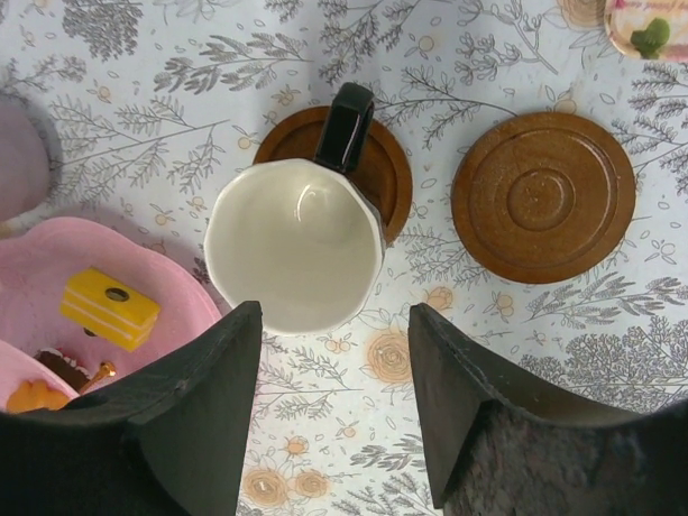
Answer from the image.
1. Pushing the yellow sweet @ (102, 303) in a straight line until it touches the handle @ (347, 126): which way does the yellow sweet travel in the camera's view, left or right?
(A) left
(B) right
(B) right
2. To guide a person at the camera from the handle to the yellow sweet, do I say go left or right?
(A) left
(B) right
(A) left
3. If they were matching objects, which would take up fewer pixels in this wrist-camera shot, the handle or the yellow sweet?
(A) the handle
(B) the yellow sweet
(B) the yellow sweet
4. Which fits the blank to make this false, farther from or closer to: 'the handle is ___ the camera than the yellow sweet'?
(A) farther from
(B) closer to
(A) farther from
